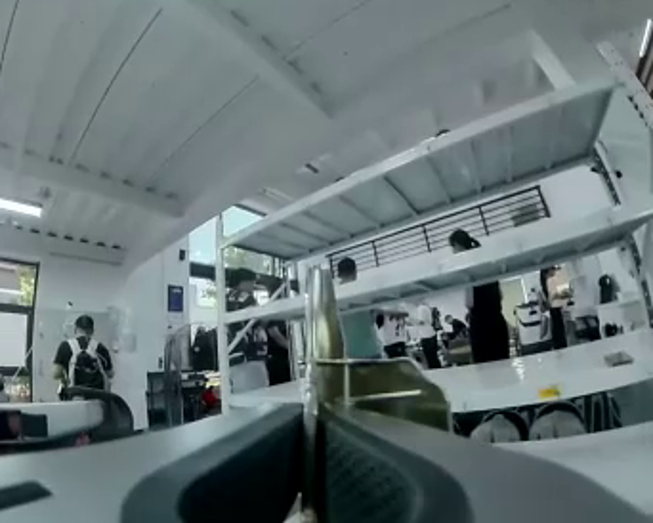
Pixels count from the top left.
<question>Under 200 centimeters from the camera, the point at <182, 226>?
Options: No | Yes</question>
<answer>No</answer>
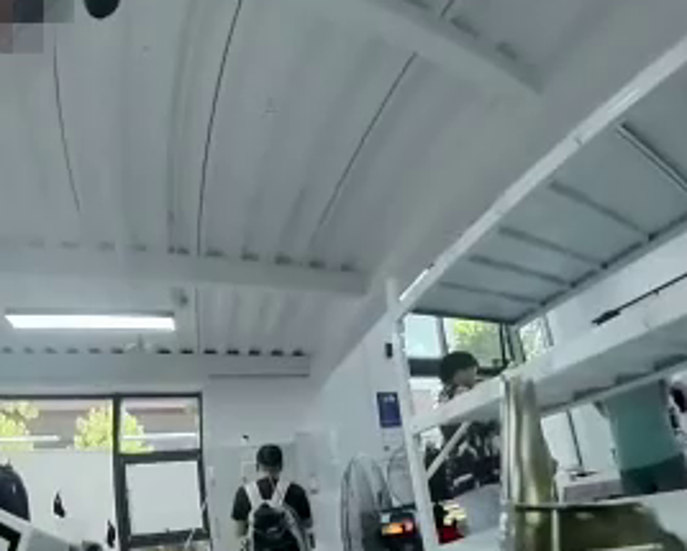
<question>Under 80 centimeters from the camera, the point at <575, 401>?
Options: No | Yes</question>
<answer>No</answer>
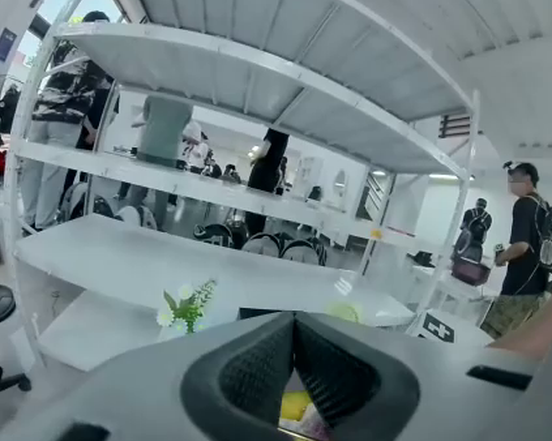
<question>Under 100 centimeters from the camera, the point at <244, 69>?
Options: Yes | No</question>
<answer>Yes</answer>
